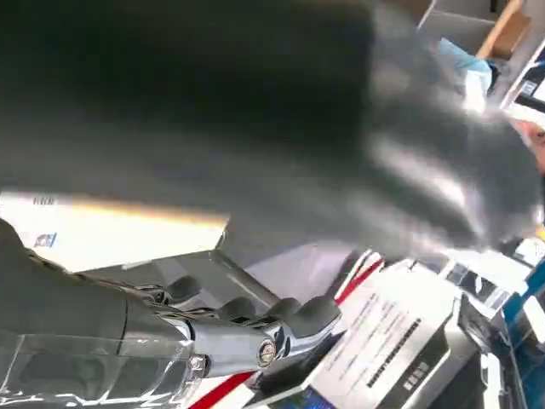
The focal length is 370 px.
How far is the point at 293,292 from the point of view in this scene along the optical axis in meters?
5.310

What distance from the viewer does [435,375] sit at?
22.786 feet

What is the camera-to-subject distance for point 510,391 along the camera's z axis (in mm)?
4225

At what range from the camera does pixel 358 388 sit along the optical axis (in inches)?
299.52

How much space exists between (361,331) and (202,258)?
21.773 feet

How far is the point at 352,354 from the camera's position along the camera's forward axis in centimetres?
765.6

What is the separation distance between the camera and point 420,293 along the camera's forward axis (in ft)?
23.412

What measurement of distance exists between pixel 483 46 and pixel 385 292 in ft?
18.804

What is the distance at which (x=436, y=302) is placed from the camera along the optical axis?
7.003 meters

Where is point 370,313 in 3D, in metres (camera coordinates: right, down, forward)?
(1.947, 2.171, 7.498)

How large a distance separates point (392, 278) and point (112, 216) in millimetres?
7459

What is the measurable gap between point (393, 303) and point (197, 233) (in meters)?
7.298

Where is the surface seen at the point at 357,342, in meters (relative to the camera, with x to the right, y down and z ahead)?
(1.711, 2.823, 7.619)

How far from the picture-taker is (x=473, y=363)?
653.1cm

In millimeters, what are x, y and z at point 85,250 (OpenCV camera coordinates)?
(-259, 64, 490)

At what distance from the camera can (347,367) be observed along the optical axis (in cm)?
770.9
